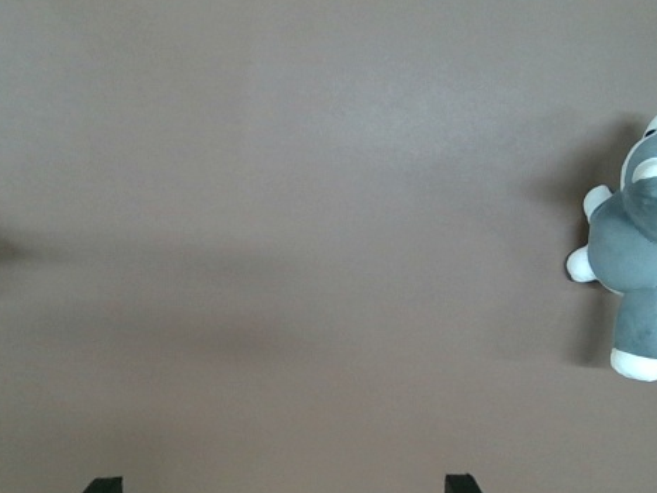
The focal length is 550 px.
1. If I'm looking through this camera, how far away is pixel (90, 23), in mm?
Roughly 608 millimeters.
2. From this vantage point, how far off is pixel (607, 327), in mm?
Somewhere near 655 millimeters.
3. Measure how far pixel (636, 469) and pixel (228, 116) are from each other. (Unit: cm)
Best guess: 66.9 centimeters.
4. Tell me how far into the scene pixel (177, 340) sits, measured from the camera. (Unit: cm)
Around 65.3 centimeters.
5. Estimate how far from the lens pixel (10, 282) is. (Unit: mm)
I'd estimate 642 millimeters.
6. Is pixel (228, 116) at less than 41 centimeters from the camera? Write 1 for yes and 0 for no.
0
